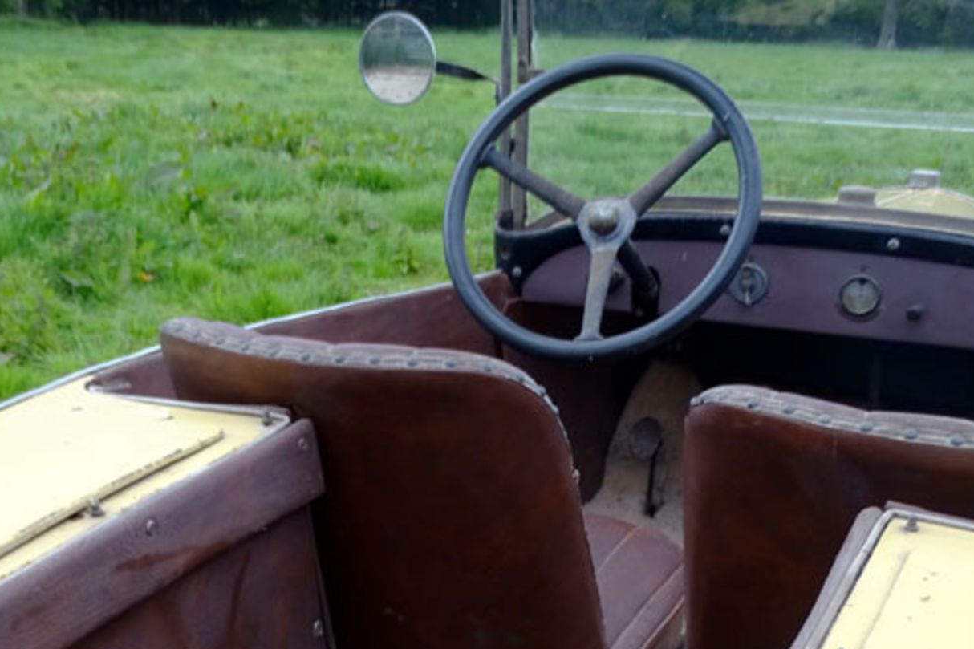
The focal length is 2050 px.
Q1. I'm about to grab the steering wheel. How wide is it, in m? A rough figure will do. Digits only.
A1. 0.4

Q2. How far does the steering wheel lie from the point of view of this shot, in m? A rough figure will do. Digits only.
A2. 2.5

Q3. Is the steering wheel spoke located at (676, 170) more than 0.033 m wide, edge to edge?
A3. No.

